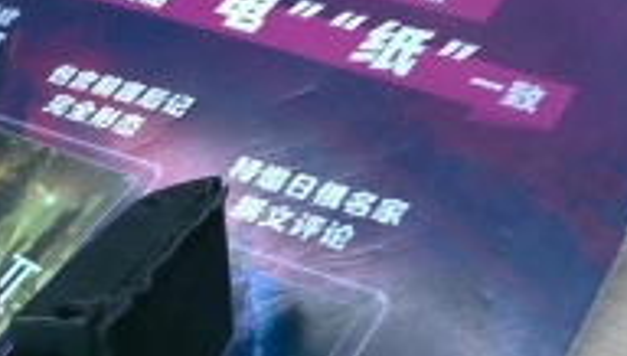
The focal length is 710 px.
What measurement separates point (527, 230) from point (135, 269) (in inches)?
2.40

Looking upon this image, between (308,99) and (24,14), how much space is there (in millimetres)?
68

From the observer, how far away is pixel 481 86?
0.122 metres

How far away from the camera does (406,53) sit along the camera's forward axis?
13.0cm

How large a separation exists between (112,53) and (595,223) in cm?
9.7

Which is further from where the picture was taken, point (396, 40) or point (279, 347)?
point (396, 40)

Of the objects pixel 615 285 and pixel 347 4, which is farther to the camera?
pixel 347 4

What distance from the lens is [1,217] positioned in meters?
0.131

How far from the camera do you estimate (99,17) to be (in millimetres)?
153

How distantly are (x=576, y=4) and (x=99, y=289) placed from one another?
0.327 ft

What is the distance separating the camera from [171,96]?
13.7 cm

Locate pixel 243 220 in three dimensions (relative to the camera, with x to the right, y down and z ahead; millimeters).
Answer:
(-11, 7, 119)

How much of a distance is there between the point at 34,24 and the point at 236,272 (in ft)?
0.251

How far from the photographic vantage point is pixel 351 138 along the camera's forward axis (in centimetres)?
12.3

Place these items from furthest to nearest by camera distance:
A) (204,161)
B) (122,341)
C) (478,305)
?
1. (204,161)
2. (478,305)
3. (122,341)

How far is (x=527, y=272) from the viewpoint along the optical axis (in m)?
0.104

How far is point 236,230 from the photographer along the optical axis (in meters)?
0.119

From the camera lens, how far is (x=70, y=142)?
13.7cm

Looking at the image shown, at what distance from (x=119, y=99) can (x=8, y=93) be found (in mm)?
24

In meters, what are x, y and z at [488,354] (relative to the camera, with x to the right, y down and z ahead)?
(0.025, 0.025, 0.099)

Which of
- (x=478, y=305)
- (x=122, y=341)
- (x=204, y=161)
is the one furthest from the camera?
(x=204, y=161)

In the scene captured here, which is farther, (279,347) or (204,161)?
(204,161)

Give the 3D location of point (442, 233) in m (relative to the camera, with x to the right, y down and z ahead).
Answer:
(0.020, 0.009, 0.110)
